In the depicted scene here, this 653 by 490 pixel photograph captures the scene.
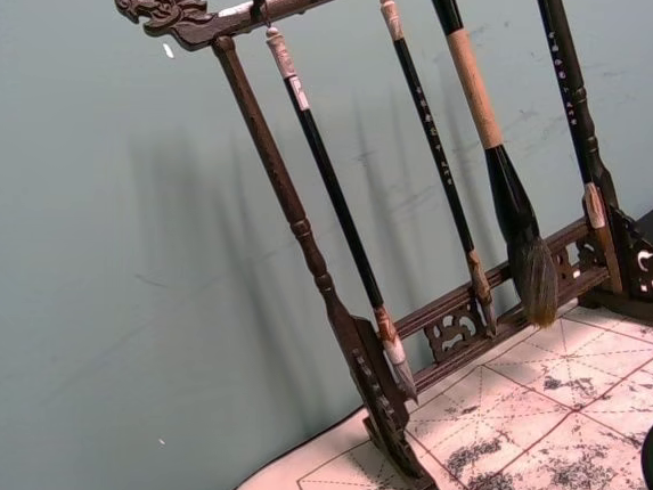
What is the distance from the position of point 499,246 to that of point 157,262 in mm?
316

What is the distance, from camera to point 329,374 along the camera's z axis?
40.2cm

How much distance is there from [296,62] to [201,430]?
1.023 ft

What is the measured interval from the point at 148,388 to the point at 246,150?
8.04 inches

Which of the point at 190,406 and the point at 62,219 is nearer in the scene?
the point at 62,219

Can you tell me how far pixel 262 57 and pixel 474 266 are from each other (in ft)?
0.73

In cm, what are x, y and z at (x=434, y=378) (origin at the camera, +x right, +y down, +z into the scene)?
(7.2, 8.9, 30.0)

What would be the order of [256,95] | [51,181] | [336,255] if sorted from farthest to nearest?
[336,255] > [256,95] > [51,181]

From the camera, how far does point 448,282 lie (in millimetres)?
428

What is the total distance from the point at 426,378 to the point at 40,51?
343 millimetres

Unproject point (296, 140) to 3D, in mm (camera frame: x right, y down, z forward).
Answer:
(-24, -85, 365)

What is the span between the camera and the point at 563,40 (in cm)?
29.2

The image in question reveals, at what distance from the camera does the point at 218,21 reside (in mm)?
239

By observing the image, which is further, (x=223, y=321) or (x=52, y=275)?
(x=223, y=321)

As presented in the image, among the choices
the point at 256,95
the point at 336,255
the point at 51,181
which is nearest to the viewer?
the point at 51,181

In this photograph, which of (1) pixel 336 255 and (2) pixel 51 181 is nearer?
(2) pixel 51 181

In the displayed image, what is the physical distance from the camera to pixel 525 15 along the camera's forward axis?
1.369ft

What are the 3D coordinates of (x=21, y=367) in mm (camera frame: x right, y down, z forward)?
(-225, 90, 321)

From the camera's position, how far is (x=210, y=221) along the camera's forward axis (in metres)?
0.35

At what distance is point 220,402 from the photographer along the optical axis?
14.71 inches

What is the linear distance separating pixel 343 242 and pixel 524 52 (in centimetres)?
24.9

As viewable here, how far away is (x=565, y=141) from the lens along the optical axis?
0.45 metres

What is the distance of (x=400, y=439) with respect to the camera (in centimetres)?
27.3
